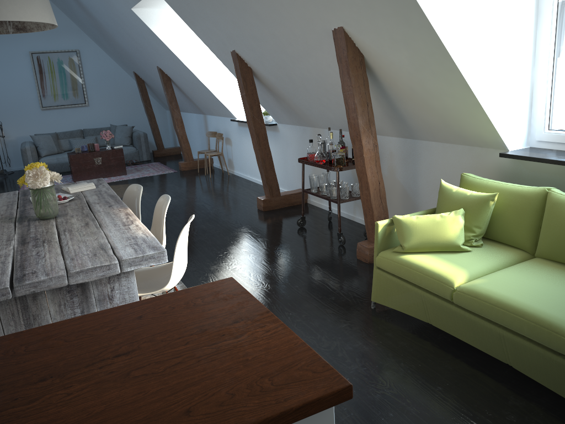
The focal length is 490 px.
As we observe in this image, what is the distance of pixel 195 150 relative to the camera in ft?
33.4

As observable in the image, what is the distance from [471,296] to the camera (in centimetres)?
253

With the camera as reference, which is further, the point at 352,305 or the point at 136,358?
the point at 352,305

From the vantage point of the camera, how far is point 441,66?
312 cm

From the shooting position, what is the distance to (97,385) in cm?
112

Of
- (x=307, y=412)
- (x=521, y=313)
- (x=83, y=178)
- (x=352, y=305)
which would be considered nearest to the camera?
(x=307, y=412)

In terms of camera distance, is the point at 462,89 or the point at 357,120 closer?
the point at 462,89

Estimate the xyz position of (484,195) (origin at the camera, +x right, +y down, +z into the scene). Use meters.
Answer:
(1.24, -0.10, 3.01)

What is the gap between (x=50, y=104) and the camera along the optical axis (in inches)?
415

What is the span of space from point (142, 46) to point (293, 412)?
8068 mm

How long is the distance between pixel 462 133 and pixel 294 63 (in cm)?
176

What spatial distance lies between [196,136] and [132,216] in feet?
23.3

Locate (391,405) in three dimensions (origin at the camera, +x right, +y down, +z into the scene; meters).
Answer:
(0.52, 0.93, 2.36)

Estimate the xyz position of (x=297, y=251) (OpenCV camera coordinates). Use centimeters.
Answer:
(13, 36, 449)

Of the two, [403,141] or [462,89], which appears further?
[403,141]

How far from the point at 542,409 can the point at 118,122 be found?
10733 millimetres

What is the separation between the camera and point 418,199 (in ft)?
14.1

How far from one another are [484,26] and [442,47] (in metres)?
0.34

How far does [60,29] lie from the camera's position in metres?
10.4

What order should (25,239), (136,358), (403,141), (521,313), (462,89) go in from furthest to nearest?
(403,141) > (462,89) > (25,239) > (521,313) > (136,358)

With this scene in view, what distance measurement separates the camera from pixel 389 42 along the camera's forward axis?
3281 millimetres

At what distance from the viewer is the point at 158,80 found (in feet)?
31.0

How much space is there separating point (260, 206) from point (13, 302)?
12.4ft
